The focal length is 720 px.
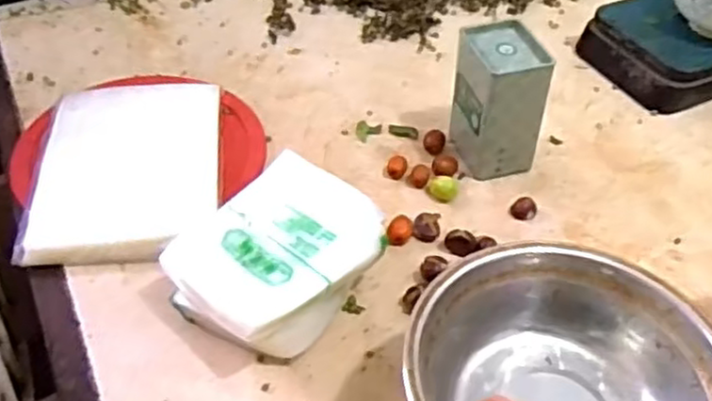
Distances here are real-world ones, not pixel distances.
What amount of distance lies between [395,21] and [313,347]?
0.474 m

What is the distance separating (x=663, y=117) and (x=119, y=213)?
55.8cm

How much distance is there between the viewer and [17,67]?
77.3cm

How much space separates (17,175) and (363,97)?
0.347 m

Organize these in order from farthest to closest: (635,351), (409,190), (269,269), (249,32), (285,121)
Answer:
(249,32)
(285,121)
(409,190)
(269,269)
(635,351)

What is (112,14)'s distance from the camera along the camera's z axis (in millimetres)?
860

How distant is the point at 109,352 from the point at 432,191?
1.007ft

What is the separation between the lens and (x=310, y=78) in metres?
0.795

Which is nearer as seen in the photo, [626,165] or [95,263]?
[95,263]

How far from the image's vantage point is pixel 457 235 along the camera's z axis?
1.974 ft

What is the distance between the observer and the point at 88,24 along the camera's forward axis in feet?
2.769

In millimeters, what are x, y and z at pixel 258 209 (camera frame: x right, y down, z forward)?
(-75, 7, 553)

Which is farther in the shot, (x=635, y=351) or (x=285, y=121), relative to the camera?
(x=285, y=121)

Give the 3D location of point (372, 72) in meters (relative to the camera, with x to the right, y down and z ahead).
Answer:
(0.018, -0.142, 0.803)

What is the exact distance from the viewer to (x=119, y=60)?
2.619ft

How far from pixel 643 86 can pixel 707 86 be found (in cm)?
8.7

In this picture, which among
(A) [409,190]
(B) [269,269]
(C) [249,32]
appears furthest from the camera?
(C) [249,32]

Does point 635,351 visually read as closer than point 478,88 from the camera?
Yes

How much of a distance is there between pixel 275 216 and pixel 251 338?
0.105 m

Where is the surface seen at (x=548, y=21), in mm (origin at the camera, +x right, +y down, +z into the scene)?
(241, -224, 901)

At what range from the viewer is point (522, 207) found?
639 mm

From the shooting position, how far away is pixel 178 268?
52.1 centimetres

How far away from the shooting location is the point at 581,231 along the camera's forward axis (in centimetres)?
63.7
